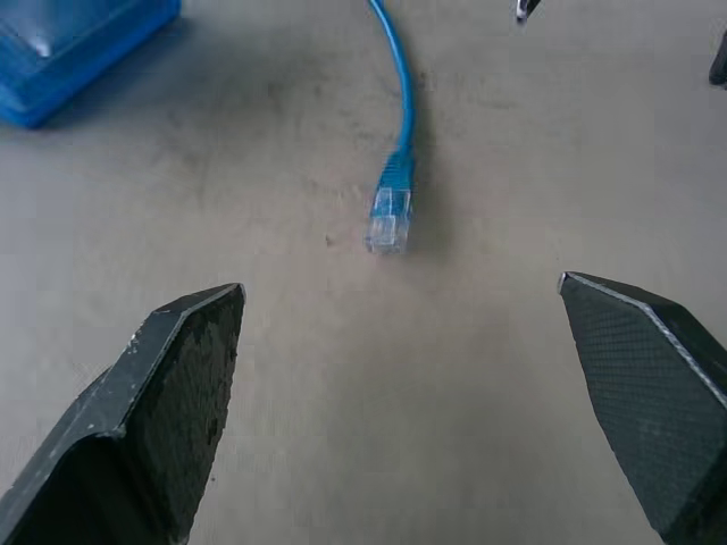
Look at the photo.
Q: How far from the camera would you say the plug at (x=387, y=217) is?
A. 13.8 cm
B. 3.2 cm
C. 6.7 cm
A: A
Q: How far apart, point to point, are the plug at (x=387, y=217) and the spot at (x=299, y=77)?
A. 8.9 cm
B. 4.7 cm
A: A
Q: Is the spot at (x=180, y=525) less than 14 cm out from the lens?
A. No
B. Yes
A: B
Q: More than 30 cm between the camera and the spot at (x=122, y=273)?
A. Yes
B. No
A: B
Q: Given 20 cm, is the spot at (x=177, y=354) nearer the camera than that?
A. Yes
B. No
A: A
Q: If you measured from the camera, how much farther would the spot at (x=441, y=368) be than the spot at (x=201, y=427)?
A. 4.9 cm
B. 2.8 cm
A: A
